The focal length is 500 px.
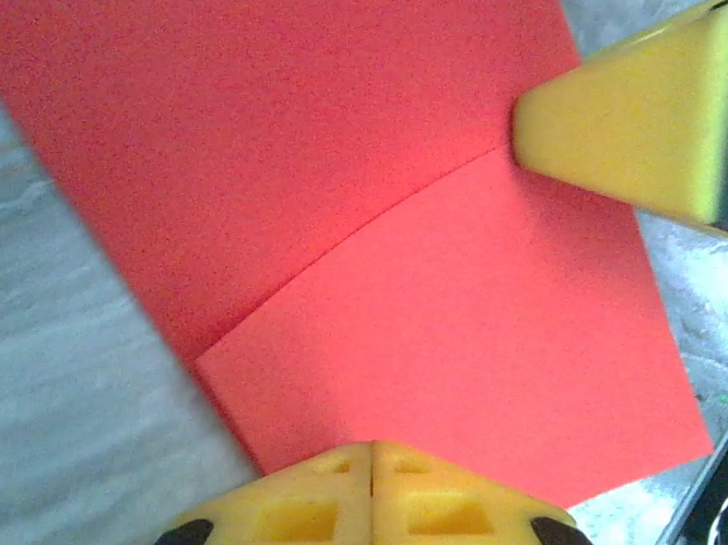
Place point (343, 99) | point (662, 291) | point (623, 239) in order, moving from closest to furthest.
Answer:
point (343, 99) < point (623, 239) < point (662, 291)

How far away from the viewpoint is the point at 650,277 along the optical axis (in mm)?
118

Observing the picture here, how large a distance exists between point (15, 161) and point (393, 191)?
6.3 centimetres

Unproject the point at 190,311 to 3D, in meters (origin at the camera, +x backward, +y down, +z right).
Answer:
(-0.081, 0.006, -0.028)

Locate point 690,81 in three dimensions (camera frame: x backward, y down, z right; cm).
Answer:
(-8.0, -3.1, 5.3)

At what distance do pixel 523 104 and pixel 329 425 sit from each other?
7.6cm

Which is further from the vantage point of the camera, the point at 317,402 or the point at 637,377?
the point at 637,377

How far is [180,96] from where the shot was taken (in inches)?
2.96

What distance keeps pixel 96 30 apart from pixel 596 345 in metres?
0.12

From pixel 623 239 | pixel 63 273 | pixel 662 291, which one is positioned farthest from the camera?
pixel 662 291

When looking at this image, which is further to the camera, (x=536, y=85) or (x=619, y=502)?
(x=619, y=502)

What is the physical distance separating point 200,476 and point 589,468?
3.66 inches

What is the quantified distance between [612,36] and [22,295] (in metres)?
0.16

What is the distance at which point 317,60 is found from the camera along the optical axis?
88 millimetres

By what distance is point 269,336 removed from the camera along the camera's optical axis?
0.292 feet

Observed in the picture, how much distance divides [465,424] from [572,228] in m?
0.05

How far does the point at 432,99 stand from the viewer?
10.1 centimetres

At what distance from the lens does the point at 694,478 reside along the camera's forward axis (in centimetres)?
24.8

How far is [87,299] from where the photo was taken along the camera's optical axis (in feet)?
0.24

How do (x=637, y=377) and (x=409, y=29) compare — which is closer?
(x=409, y=29)

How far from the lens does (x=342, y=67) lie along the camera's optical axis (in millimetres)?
91

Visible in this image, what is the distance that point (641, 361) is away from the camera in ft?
0.39

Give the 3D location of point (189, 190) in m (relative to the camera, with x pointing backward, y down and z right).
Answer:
(-0.078, -0.013, -0.027)
